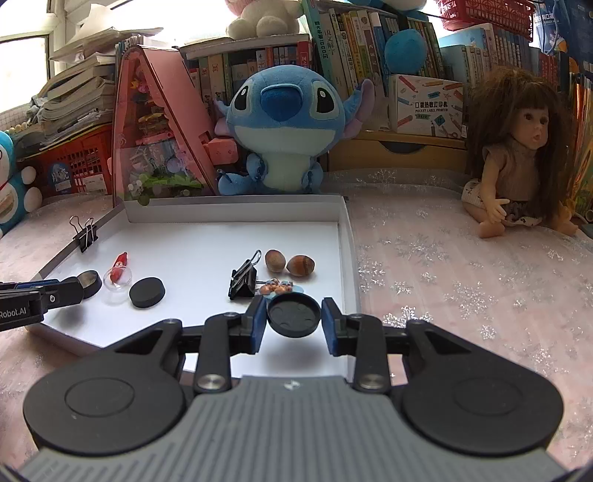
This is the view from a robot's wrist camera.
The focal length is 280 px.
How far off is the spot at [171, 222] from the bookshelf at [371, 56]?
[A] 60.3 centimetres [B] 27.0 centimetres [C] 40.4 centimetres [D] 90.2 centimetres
[C]
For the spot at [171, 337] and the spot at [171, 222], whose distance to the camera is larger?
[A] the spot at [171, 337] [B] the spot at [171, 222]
[B]
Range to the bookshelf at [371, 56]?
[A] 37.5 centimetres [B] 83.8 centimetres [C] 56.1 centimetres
[A]
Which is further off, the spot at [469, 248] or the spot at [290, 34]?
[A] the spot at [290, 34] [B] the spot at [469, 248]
[A]
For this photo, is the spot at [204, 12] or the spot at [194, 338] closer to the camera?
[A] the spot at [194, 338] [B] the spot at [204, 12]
[A]
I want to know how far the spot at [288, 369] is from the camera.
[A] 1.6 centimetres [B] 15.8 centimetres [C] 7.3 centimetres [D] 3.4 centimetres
[B]
